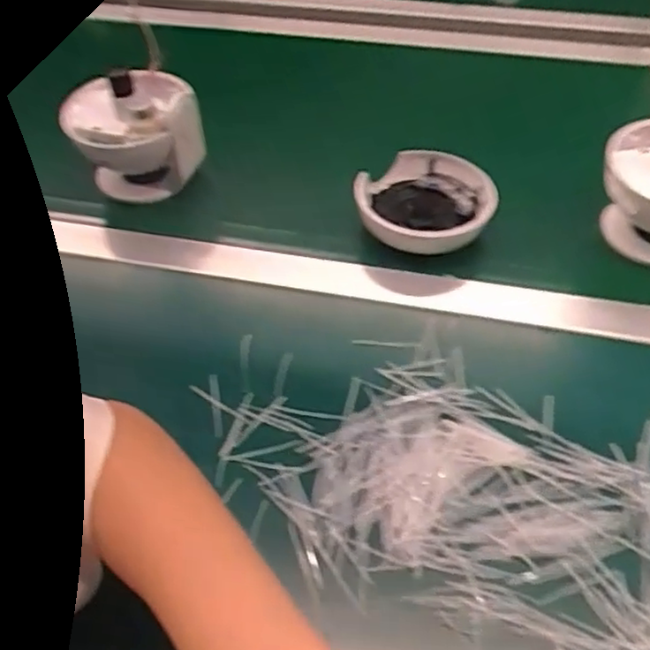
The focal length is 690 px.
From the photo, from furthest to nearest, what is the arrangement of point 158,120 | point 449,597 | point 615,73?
1. point 615,73
2. point 158,120
3. point 449,597

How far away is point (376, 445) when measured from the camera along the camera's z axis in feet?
1.567

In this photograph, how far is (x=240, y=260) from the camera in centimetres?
61.2

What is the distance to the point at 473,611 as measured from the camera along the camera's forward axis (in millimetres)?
406

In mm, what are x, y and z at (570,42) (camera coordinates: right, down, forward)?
(306, -350, 863)

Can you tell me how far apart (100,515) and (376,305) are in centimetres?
30.1

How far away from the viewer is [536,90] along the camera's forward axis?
890 millimetres

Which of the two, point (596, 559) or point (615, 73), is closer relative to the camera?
point (596, 559)

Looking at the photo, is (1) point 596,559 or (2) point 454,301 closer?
(1) point 596,559

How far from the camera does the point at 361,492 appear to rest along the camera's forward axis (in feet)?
1.499

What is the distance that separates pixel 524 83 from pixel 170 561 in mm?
781

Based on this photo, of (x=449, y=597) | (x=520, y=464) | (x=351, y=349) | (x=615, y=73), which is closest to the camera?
(x=449, y=597)

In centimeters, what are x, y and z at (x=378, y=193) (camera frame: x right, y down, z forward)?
(5.1, -12.5, 66.1)

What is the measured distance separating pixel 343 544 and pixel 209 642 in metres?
0.172

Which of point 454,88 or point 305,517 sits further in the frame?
point 454,88

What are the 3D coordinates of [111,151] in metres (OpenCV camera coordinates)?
(-0.196, -0.160, 0.640)

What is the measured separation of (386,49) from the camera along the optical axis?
0.878 metres

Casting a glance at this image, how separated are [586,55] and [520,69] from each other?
8.1cm

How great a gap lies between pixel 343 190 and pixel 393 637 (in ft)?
2.544

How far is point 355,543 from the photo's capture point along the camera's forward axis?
0.435 metres

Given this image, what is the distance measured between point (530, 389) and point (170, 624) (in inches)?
13.07

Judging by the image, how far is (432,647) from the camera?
398mm

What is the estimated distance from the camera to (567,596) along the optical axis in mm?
409
